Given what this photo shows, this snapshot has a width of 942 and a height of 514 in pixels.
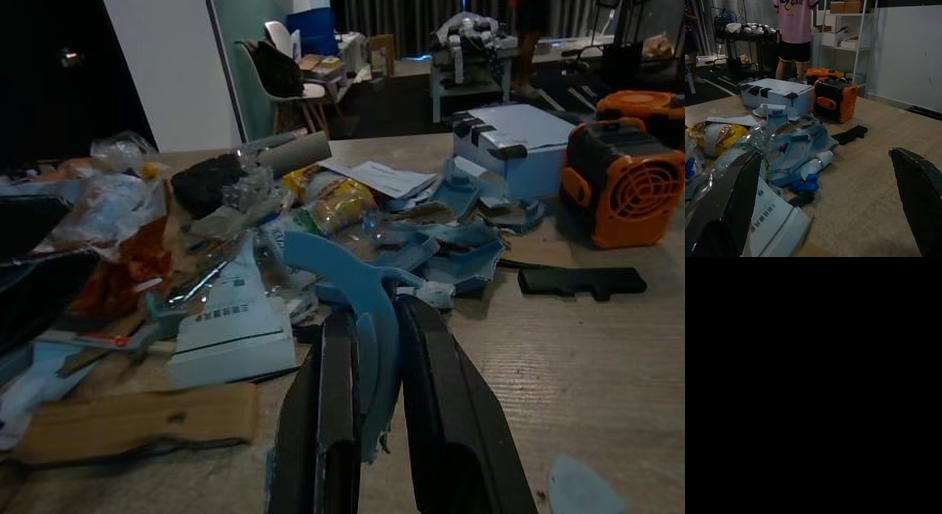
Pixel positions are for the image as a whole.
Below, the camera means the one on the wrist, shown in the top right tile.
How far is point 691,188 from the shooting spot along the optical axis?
0.272 m

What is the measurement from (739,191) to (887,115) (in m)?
0.484

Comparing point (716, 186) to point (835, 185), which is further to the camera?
point (835, 185)

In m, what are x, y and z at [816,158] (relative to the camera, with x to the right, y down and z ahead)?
(0.004, 0.046, 0.332)

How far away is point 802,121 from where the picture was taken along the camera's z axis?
1.564ft

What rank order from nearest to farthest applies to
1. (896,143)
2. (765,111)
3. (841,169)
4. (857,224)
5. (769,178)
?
(857,224)
(769,178)
(841,169)
(896,143)
(765,111)

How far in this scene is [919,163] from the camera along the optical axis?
0.280 ft

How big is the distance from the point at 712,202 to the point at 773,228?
16.0 cm

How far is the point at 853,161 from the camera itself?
0.352 m

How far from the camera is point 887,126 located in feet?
1.516

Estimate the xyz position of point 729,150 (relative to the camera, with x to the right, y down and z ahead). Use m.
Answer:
(-0.111, 0.029, 0.282)

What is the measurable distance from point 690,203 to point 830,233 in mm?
161

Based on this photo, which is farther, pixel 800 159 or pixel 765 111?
pixel 765 111

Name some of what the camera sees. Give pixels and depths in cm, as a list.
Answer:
- white labelled packet (769, 213): 21.5 cm
- pale blue plastic scraps (798, 148): 34.9 cm

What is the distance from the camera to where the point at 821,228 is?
0.238m

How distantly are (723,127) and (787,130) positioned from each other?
4.21 inches

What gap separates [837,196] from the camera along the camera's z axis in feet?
0.927

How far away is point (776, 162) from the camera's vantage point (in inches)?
12.87
